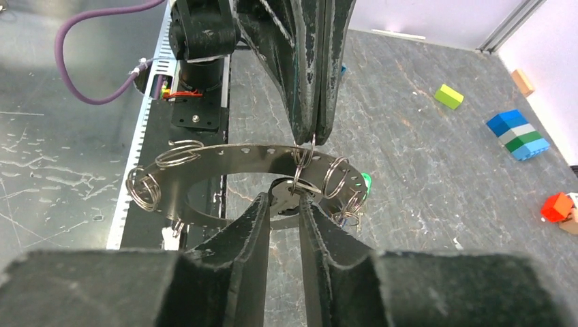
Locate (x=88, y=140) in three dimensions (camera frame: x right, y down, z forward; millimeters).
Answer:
(-269, -32, 396)

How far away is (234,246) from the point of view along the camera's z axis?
8.0 centimetres

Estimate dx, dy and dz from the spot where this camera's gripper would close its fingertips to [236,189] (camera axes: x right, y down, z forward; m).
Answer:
(-0.069, 0.019, 0.263)

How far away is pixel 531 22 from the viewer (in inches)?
28.96

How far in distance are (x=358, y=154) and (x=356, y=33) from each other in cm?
34.5

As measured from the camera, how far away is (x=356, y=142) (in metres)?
0.51

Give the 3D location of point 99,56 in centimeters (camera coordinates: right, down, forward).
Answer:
(-30.5, -17.4, 47.2)

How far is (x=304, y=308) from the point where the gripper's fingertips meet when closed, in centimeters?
25.8

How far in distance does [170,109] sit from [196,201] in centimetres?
15.9

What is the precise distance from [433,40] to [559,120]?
0.36 m

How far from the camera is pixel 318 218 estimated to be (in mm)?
106

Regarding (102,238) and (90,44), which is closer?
(102,238)

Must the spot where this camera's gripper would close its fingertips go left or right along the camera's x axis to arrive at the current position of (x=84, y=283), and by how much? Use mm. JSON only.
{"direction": "left", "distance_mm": 21}

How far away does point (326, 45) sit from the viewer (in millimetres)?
105

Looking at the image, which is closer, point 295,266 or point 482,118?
point 295,266

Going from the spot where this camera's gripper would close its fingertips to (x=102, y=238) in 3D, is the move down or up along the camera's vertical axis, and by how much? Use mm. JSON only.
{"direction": "down", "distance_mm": 69}

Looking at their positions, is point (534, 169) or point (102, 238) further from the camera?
point (534, 169)

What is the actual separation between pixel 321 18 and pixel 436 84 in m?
0.65

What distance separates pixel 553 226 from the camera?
0.51m

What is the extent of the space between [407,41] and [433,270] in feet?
2.61

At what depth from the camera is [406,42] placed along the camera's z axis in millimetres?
709

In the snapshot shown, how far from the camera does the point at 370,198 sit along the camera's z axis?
17.94 inches

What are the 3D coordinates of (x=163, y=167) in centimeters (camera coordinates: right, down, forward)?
(-6.1, 0.1, 14.5)

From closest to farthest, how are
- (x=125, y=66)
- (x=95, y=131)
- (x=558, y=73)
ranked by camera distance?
(x=95, y=131), (x=125, y=66), (x=558, y=73)

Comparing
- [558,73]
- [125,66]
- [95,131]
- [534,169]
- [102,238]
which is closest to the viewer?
[102,238]

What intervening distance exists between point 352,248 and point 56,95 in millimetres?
504

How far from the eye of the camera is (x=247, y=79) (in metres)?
0.53
